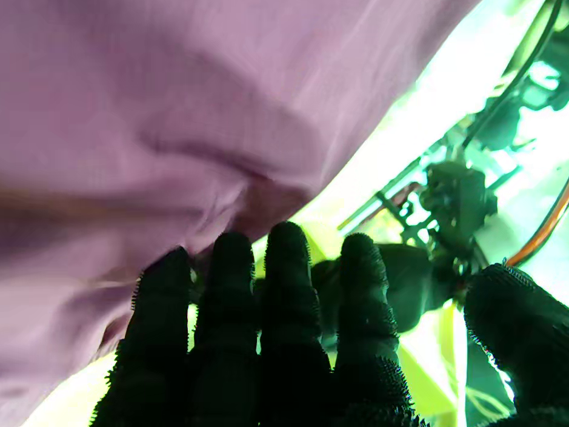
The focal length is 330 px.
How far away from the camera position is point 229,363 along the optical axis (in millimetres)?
82

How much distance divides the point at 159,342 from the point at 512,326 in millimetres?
90

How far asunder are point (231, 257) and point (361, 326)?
1.84 inches

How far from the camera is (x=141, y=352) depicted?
0.084 metres

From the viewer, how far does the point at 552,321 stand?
7.4 cm

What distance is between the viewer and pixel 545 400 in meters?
0.066

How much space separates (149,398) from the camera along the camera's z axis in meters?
0.076

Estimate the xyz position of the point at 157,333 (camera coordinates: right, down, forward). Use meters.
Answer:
(-0.033, 0.032, 0.088)

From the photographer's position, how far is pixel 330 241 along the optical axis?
45.4cm

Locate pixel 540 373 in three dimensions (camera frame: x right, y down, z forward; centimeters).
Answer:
(5.5, 3.5, 6.9)

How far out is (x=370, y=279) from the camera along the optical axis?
0.112 metres

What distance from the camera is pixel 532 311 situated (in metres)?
0.078

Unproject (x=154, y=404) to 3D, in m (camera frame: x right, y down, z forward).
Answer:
(-0.029, 0.043, 0.075)

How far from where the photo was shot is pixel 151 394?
77 millimetres
